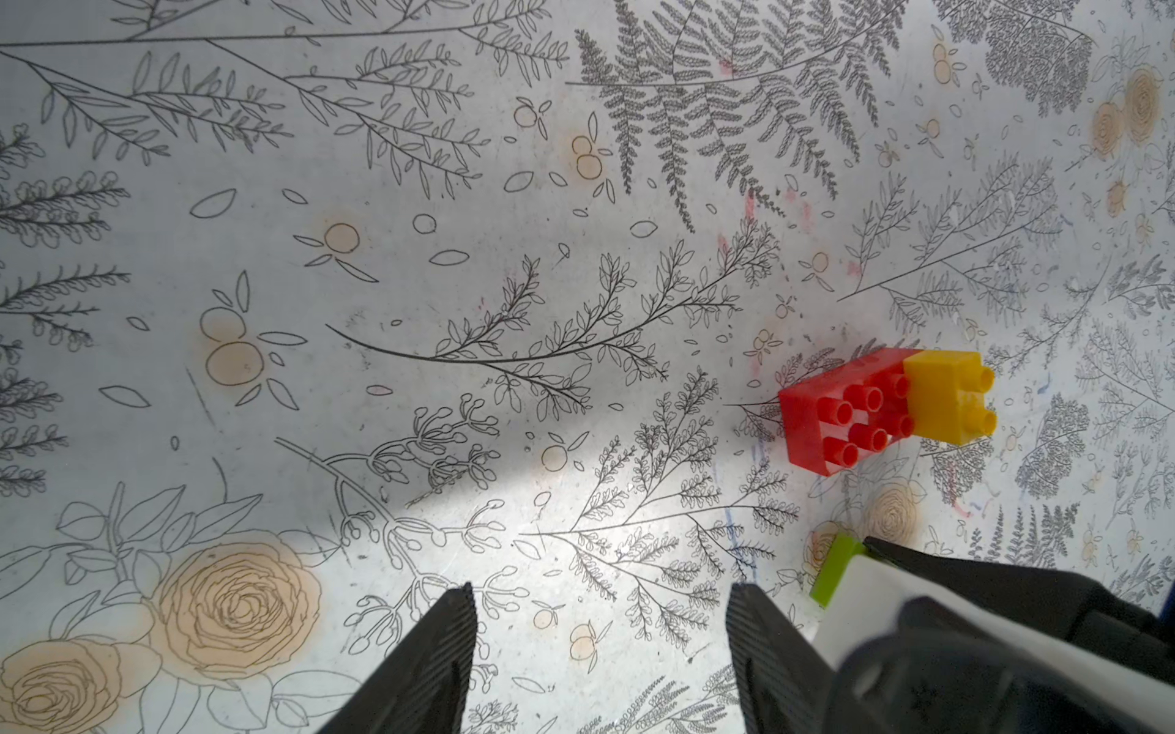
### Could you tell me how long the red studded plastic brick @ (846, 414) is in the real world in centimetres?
5.1 centimeters

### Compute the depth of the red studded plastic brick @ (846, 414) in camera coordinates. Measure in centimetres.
15.8 centimeters

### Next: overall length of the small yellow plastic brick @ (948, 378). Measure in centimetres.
3.4 centimeters

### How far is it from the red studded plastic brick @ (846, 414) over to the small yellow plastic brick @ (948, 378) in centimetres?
4.0 centimeters

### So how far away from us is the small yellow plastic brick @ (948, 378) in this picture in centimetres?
15.6 centimeters

